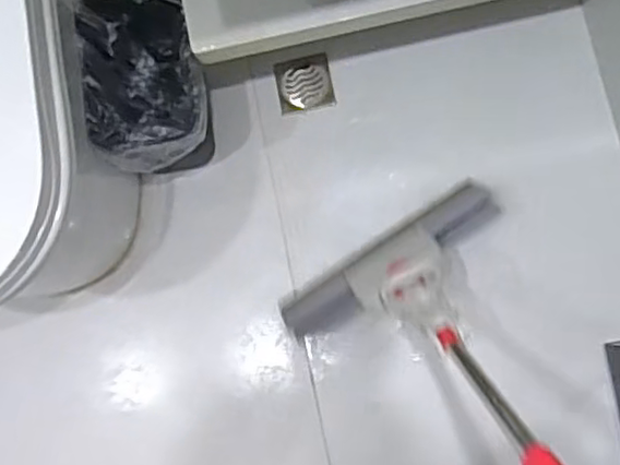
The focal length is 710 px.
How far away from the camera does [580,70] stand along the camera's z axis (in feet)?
3.84

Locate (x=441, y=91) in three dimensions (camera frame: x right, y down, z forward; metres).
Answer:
(0.229, -0.247, 1.226)

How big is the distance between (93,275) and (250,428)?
14.89 inches

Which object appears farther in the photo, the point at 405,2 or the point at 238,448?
the point at 238,448

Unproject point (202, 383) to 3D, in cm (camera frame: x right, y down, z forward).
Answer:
(-18.3, 25.6, 120.9)

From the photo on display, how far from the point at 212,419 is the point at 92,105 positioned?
1.802 ft

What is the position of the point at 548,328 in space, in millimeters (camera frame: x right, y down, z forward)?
(395, 158, 1169)

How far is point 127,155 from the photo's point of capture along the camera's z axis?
100.5 cm

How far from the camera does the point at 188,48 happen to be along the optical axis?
1014 mm

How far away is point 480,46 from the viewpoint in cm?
120.3

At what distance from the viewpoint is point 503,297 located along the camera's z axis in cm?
118.1

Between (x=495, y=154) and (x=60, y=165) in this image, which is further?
(x=495, y=154)

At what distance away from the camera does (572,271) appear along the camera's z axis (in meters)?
1.16

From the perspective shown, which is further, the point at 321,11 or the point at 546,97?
the point at 546,97

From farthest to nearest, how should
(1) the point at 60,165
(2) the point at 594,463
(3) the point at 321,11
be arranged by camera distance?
(2) the point at 594,463 > (3) the point at 321,11 > (1) the point at 60,165

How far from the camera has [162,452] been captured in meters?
1.19

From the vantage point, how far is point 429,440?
1.15 meters

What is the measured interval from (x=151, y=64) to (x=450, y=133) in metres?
0.51

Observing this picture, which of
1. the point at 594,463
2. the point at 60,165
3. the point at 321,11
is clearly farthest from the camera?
the point at 594,463

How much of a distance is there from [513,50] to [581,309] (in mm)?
446

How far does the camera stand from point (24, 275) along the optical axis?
0.85m

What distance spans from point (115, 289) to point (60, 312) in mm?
101

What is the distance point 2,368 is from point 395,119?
803 mm
